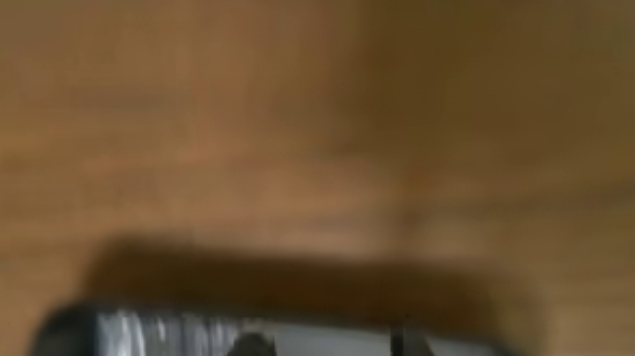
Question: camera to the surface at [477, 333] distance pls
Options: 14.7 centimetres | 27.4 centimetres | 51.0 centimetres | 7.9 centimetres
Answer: 27.4 centimetres

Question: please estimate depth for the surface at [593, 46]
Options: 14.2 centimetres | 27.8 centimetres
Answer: 27.8 centimetres

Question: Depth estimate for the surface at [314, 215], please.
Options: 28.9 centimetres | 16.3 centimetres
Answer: 28.9 centimetres

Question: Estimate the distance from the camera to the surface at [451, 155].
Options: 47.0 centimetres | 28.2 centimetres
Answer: 28.2 centimetres

